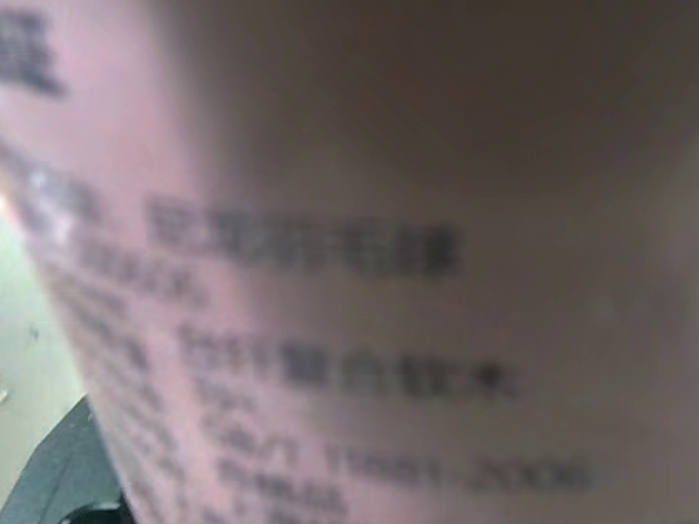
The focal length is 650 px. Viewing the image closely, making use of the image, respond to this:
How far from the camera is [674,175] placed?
3.7 centimetres

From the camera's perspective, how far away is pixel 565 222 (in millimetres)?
38

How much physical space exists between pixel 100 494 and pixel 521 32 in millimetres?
56

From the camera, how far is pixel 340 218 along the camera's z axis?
37mm

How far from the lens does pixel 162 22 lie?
0.04m

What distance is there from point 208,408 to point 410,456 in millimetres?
15

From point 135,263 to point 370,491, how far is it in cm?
2.3

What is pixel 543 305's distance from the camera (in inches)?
1.60

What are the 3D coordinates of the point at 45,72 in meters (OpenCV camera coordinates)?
(-0.018, -0.012, 0.039)

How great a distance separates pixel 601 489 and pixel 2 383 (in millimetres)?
127

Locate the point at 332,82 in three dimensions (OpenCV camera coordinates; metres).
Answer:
(-0.001, -0.010, 0.035)

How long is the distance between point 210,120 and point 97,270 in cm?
1.7

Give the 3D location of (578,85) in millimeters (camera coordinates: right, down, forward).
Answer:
(12, -10, 35)

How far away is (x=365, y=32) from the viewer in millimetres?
34

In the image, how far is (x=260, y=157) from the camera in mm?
36

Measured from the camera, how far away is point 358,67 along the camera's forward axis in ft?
0.11

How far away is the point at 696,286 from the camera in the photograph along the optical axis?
41mm
